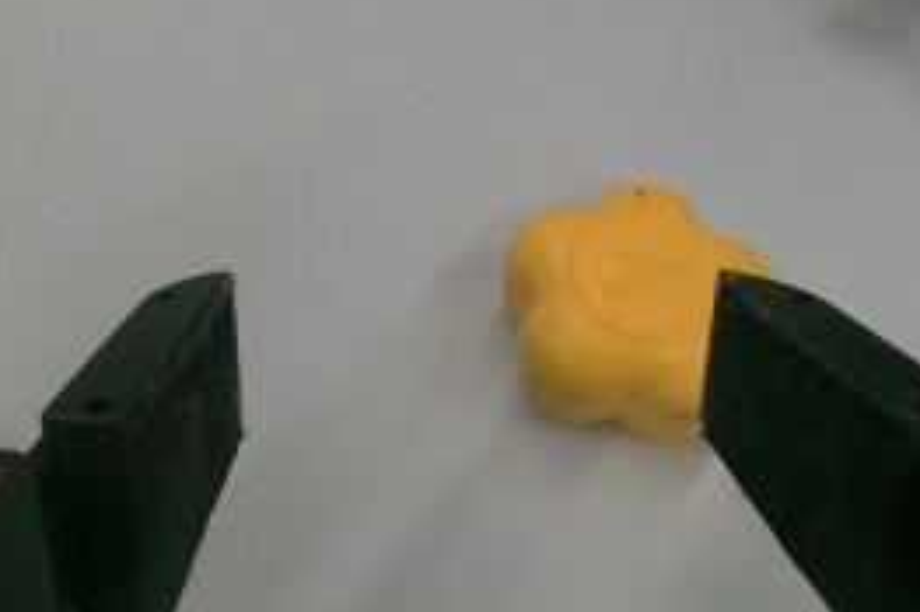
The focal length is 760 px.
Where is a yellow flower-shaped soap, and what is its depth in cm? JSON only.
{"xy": [617, 264], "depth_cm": 17.8}
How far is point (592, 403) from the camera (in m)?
0.17
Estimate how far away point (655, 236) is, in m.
0.18
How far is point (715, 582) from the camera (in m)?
0.17
